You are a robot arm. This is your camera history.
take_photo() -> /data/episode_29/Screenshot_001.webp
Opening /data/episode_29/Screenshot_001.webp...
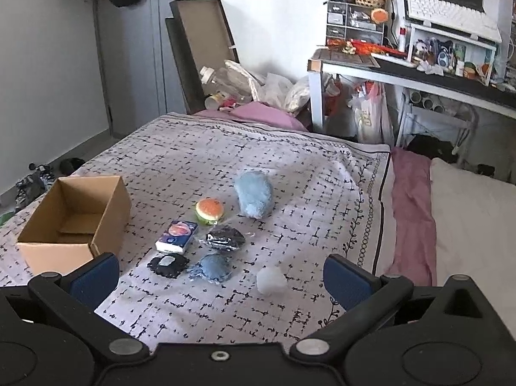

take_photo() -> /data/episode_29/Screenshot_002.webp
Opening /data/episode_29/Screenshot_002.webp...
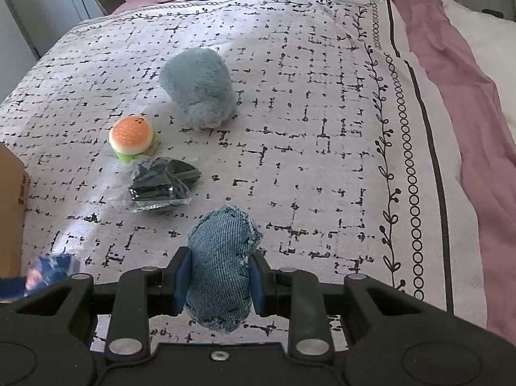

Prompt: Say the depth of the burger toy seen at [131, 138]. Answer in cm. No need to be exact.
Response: 33 cm.

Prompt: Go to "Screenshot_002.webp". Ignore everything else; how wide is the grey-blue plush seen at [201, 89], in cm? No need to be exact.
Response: 7 cm.

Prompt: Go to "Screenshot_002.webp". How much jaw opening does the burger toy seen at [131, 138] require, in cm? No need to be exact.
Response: 5 cm.

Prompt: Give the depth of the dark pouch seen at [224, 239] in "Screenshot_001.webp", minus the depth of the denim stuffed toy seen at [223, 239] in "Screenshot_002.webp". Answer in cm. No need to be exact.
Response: 39 cm.

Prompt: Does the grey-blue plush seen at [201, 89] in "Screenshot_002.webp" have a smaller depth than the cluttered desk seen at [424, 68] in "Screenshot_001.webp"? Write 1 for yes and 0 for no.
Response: 1

